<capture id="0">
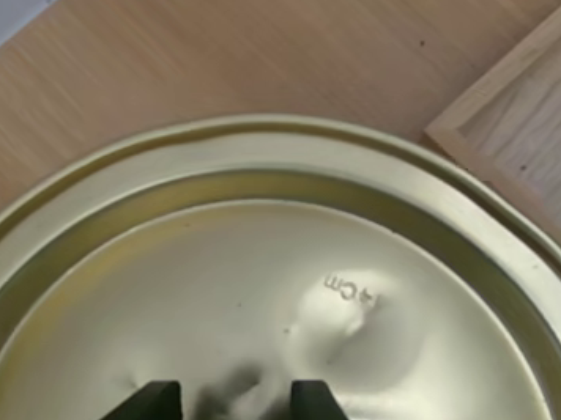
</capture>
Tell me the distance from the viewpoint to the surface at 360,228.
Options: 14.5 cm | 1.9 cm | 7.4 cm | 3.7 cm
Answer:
14.5 cm
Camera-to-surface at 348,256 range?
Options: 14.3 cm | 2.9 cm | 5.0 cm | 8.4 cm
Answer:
14.3 cm
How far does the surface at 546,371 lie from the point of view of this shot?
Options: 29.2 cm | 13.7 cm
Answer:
13.7 cm
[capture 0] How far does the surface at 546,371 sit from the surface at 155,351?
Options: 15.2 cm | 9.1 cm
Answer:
9.1 cm
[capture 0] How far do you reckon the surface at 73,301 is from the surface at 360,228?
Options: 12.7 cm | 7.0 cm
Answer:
7.0 cm
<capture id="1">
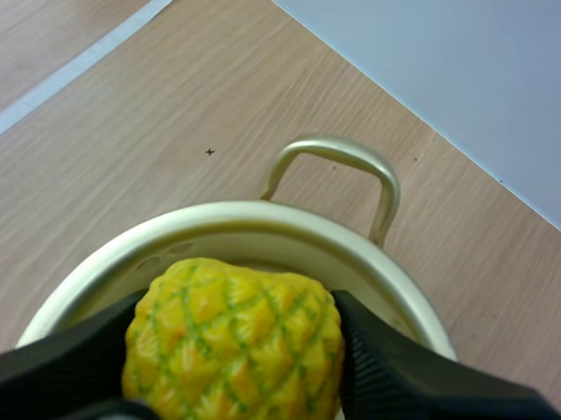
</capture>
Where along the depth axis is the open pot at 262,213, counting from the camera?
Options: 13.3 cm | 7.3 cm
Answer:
13.3 cm
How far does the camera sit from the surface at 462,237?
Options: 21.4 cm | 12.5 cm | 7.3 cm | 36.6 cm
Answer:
21.4 cm
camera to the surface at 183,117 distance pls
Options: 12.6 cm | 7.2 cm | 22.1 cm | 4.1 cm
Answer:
22.1 cm
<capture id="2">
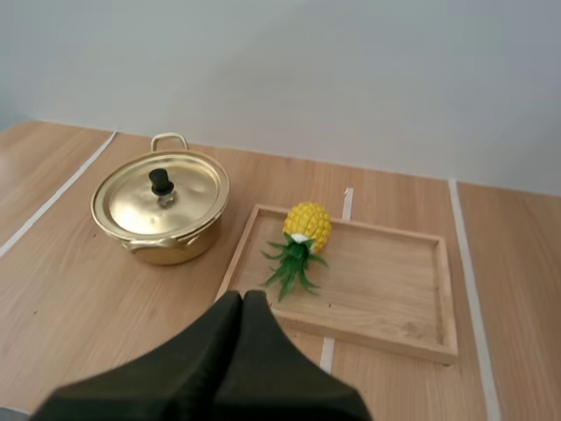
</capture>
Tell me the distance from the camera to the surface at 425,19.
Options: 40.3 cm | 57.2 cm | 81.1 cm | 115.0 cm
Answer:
40.3 cm
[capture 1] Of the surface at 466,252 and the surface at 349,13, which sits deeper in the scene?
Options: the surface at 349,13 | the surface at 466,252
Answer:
the surface at 349,13
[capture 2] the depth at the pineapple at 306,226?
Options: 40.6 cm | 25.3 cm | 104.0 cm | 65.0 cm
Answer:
40.6 cm
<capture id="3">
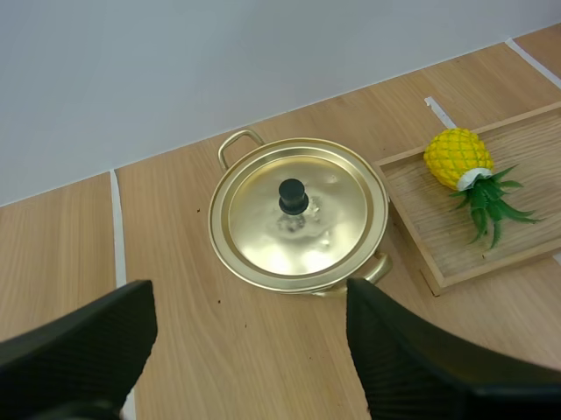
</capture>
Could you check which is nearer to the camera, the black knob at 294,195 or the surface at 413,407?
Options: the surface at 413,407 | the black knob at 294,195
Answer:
the surface at 413,407
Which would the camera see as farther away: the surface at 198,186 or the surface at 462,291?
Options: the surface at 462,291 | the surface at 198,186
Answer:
the surface at 198,186
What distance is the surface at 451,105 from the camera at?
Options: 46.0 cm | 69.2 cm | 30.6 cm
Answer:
46.0 cm
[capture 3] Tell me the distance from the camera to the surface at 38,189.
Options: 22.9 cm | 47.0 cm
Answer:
47.0 cm
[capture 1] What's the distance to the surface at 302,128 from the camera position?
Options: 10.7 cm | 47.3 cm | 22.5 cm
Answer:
22.5 cm
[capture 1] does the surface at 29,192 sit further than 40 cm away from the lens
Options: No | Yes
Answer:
No
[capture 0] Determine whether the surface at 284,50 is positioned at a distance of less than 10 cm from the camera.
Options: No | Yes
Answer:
No
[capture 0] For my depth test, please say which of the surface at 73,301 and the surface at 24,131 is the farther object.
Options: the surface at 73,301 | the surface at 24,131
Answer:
the surface at 24,131
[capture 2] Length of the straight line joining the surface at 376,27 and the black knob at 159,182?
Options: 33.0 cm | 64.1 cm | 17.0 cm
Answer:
33.0 cm
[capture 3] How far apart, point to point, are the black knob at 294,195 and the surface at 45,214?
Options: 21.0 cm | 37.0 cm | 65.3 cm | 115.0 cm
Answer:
37.0 cm
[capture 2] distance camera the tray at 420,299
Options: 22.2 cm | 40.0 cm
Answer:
40.0 cm
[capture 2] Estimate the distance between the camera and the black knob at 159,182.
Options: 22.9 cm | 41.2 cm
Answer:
41.2 cm
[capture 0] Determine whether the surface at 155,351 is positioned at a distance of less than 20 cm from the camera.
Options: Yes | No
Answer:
Yes
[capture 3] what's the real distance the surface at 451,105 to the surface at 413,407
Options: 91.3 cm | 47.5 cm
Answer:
47.5 cm
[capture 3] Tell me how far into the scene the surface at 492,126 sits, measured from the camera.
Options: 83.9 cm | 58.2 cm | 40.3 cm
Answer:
40.3 cm
